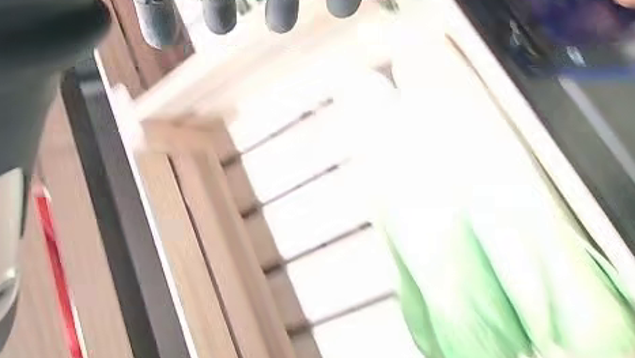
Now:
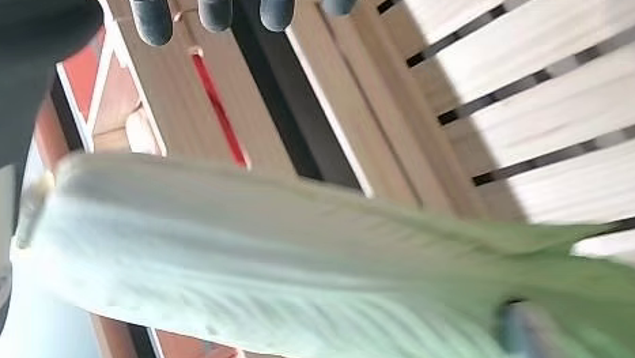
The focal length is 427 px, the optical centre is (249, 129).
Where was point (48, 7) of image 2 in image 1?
on the gripper
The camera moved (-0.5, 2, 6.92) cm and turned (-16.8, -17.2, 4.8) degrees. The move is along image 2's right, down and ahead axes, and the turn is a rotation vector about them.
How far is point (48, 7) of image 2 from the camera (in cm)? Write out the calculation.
In image 1: it moves with the camera, so can't triangulate
Depth by eye ≈ 5.6 cm
